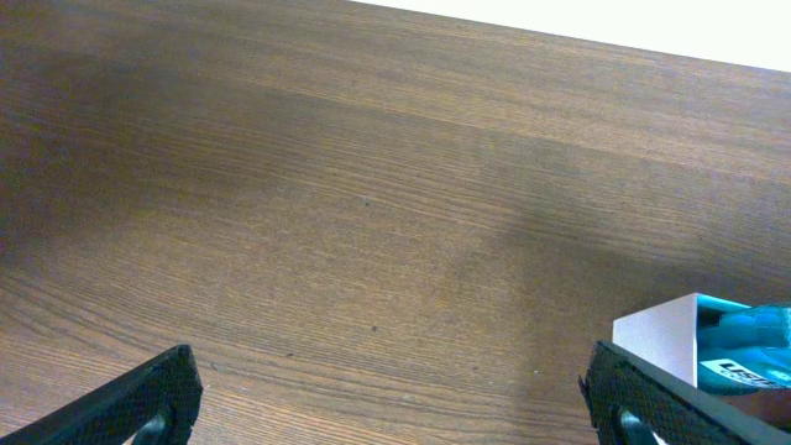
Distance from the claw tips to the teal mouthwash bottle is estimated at 9 inches.
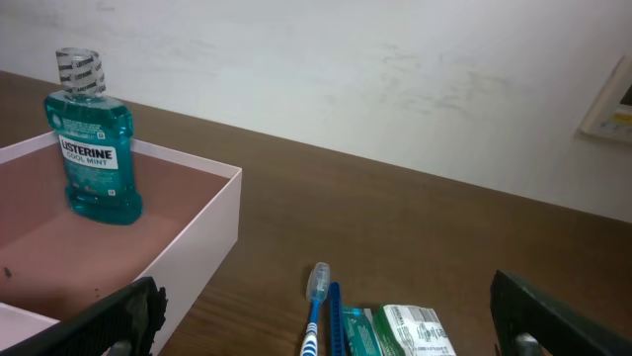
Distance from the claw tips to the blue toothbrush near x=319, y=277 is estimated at 9 inches.
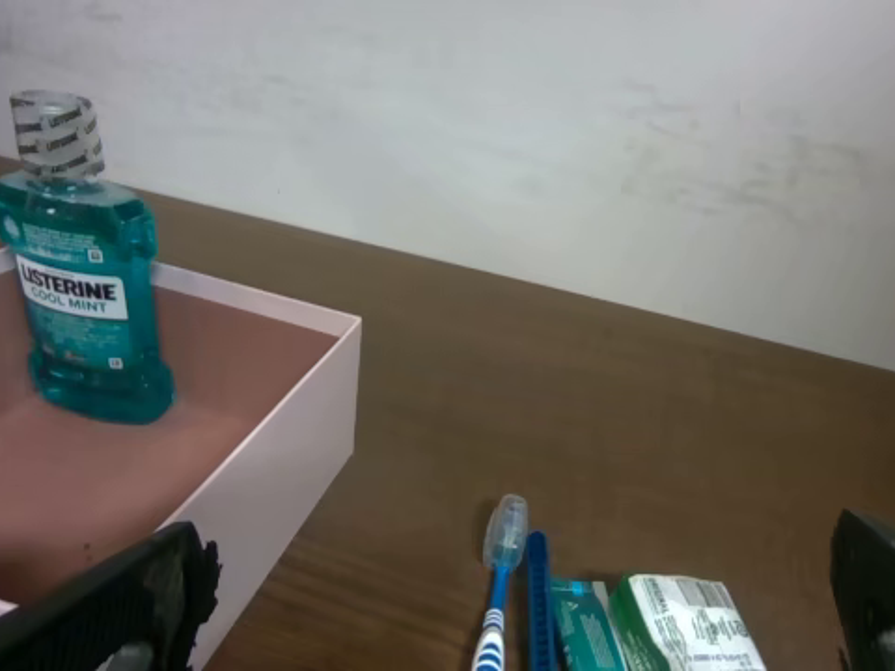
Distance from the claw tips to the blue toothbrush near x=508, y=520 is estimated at 9 inches.
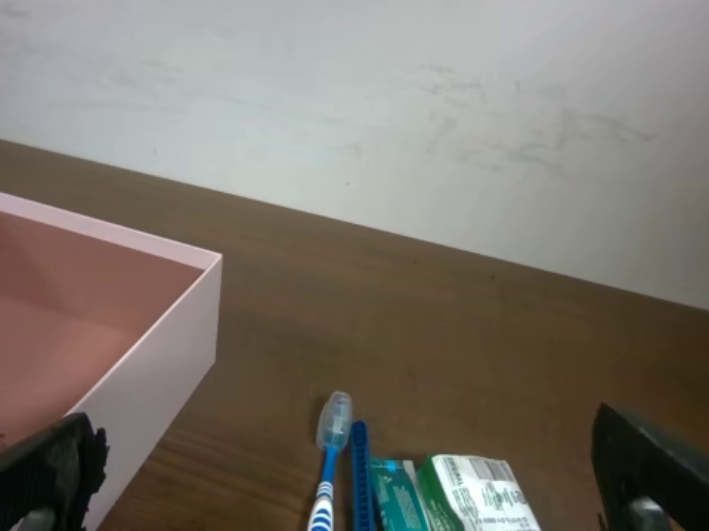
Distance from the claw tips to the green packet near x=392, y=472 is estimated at 9 inches.
